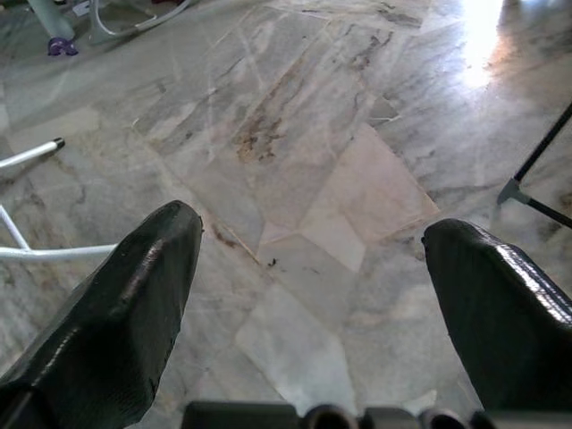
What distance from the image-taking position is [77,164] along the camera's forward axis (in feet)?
3.296

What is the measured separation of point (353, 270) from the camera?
30.67 inches

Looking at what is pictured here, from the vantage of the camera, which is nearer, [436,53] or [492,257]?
[492,257]

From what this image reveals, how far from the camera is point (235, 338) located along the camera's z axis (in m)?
0.726

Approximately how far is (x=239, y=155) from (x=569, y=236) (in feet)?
2.585

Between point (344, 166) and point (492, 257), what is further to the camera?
point (344, 166)

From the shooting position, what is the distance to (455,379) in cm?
65.3

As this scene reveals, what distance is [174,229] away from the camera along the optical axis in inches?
3.25

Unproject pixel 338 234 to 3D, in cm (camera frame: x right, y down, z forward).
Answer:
(12.1, 5.3, 82.7)

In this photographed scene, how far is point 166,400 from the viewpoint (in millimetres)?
678

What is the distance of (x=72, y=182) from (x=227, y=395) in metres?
0.688

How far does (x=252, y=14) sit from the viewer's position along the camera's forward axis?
133.7 cm

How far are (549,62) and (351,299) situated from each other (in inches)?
38.22

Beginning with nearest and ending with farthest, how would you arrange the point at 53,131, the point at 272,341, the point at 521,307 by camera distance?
the point at 521,307 → the point at 272,341 → the point at 53,131

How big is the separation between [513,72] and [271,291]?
964 millimetres

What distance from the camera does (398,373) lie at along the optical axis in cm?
66.7

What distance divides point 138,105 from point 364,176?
719 mm

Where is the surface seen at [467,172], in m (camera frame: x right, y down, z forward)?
(0.450, -0.094, 0.891)

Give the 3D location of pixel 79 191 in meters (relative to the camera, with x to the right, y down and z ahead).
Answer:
(-0.541, -0.051, 0.952)

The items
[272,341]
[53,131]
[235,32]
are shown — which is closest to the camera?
[272,341]

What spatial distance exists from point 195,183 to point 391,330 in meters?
0.577

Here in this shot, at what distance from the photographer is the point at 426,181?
34.84 inches

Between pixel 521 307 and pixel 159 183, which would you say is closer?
pixel 521 307
